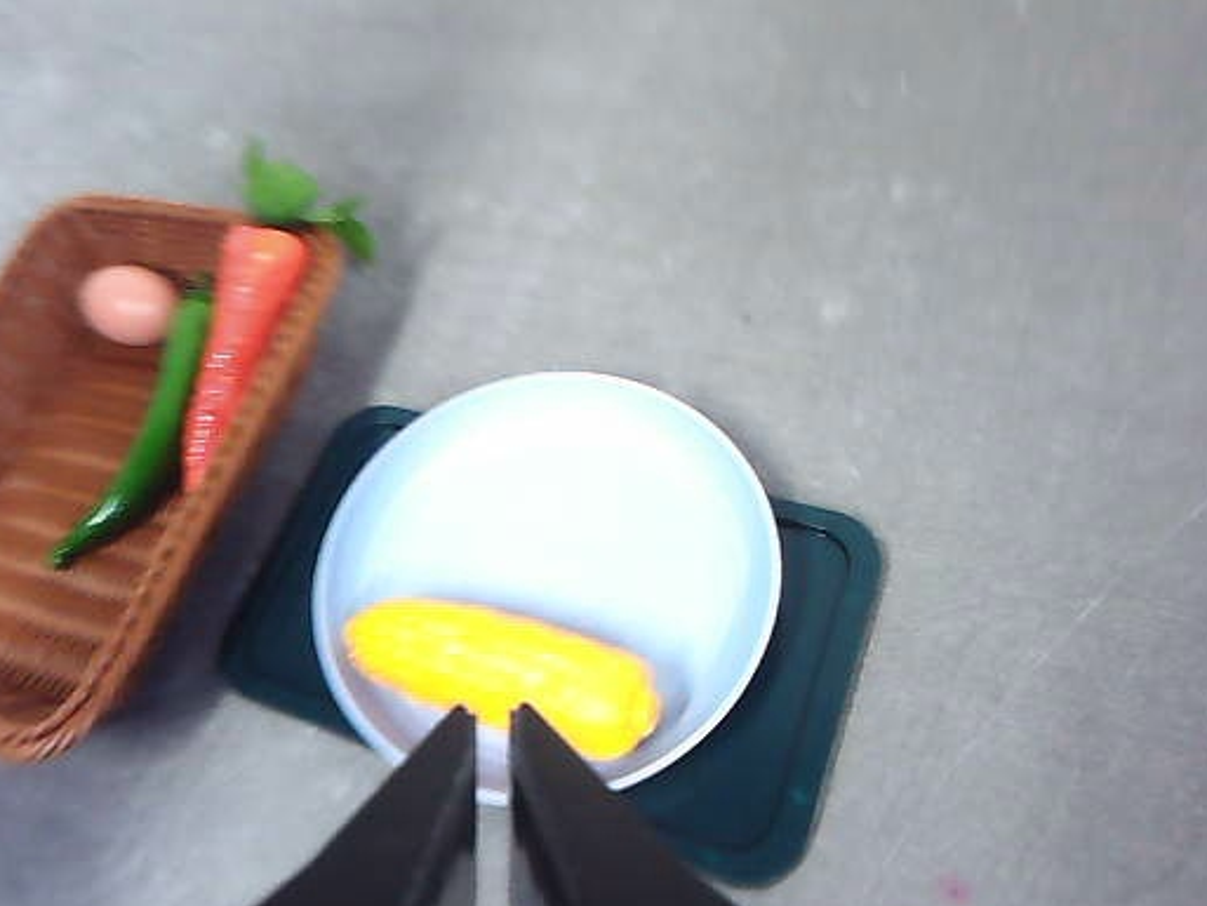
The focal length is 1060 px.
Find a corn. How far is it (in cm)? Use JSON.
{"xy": [481, 660], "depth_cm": 40.9}
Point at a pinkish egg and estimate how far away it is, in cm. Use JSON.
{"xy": [125, 302], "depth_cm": 56.6}
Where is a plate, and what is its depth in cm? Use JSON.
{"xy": [570, 497], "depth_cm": 48.6}
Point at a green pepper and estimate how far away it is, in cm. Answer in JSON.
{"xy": [151, 462], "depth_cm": 51.4}
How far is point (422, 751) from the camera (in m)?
0.106
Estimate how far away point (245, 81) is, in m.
0.721
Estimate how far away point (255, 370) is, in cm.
50.0
